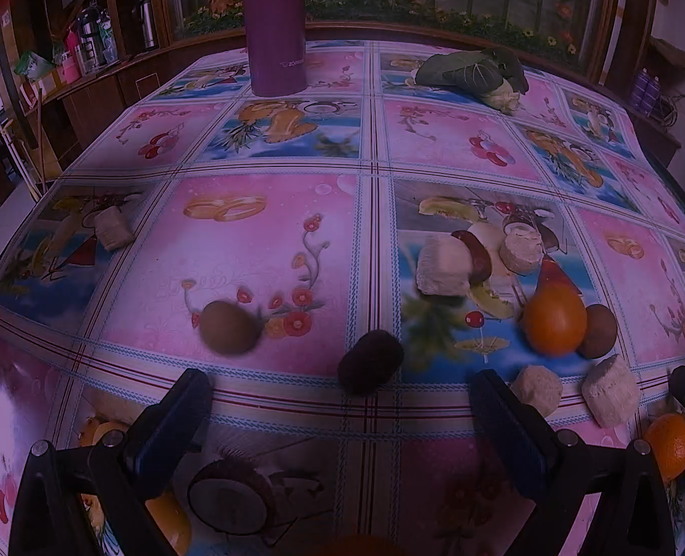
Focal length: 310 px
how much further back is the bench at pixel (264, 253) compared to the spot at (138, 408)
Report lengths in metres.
0.051
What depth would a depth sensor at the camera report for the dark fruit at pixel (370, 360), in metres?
0.104
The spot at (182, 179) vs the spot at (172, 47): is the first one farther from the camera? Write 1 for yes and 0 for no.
0
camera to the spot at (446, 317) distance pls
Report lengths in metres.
0.131
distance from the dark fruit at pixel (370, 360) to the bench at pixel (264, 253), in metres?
0.079
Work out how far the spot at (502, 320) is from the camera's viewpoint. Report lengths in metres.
0.129
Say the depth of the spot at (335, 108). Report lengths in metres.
0.259
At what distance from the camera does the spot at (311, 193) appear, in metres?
0.178
